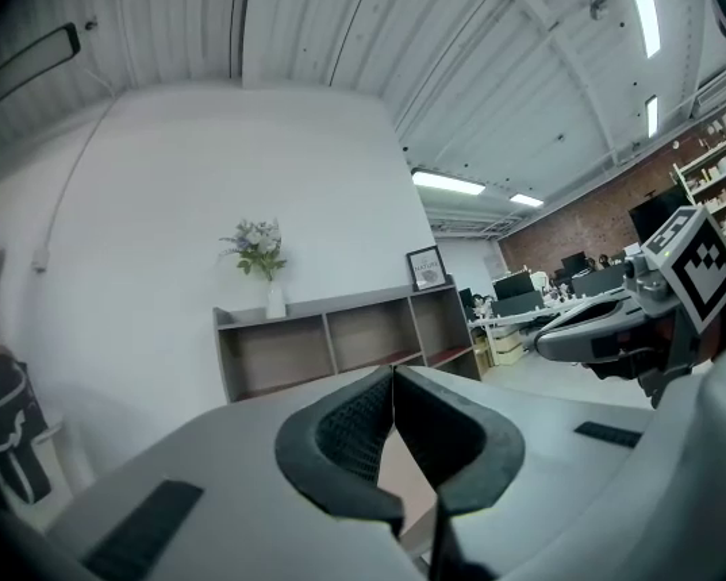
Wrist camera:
(1) Please compute the straight-line distance between the spot at pixel <511, 373> and the flower vase located at <258, 251>. Round it.
Solution: ~327 centimeters
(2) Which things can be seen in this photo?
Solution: There are gripper fingers, a shelf unit with a vase of flowers and a framed print, desks with monitors, ceiling lights, a brick wall and a device with a black-and-white marker.
(3) Checking: how far is the spot at pixel <486, 319> from my camera right now? Round it.
Solution: ~301 centimeters
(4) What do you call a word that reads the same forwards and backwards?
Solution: It is called a palindrome.
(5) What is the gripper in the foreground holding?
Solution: Nothing that can be seen.
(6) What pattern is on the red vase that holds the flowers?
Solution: The vase is white, not red.
(7) What's the depth to the flower vase located at <258, 251>? Round it.
Solution: ~60 centimeters
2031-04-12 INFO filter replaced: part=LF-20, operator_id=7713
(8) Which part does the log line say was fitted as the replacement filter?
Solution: The log line gives the part as LF-20.
